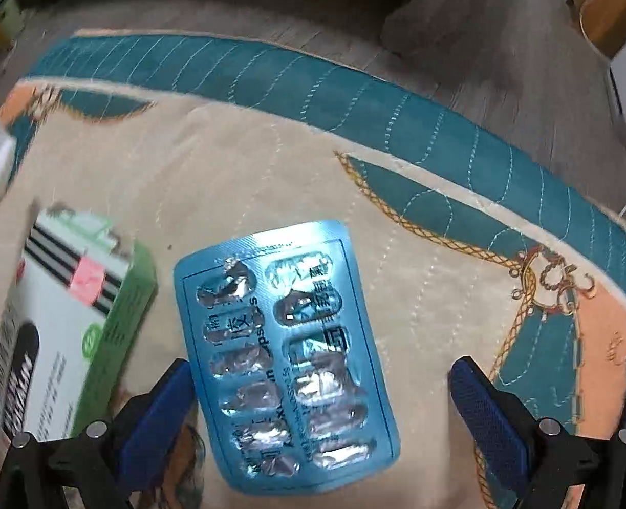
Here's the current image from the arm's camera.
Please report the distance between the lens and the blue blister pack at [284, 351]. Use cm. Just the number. 10.1
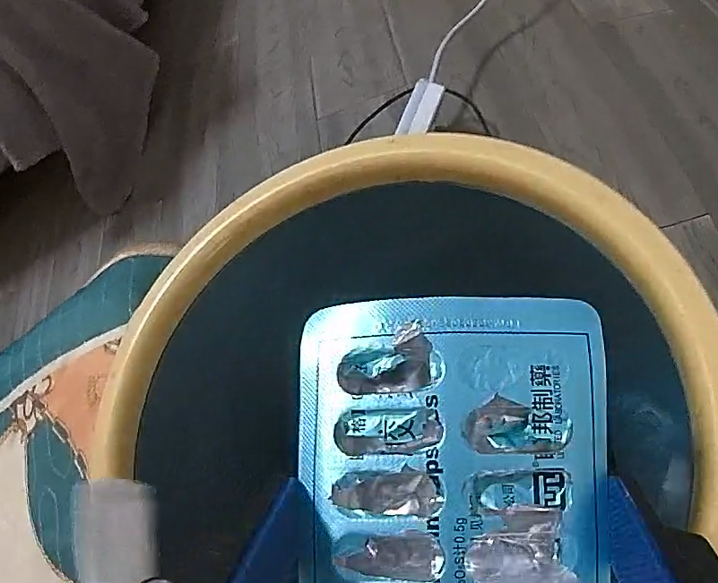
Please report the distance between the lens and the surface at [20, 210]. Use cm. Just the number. 92.2
